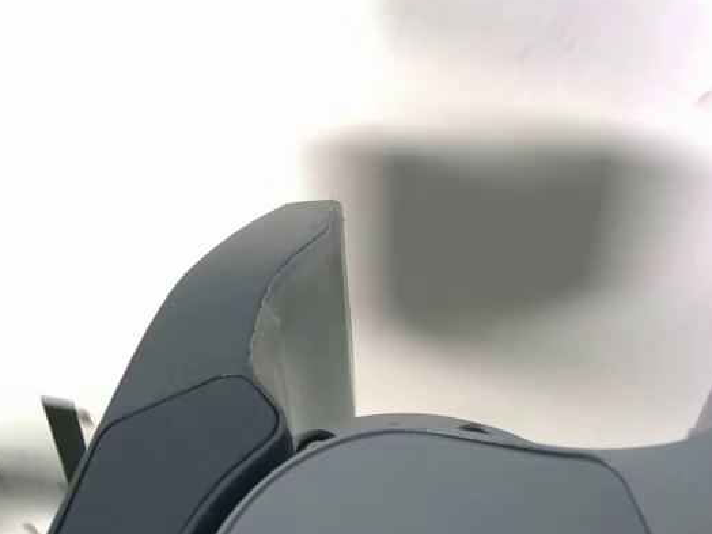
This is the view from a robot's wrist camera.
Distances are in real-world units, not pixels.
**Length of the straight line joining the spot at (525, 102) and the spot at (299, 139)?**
8.0cm

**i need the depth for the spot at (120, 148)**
20.4cm

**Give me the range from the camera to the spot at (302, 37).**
17.5cm

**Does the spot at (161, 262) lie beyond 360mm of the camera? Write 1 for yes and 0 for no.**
0

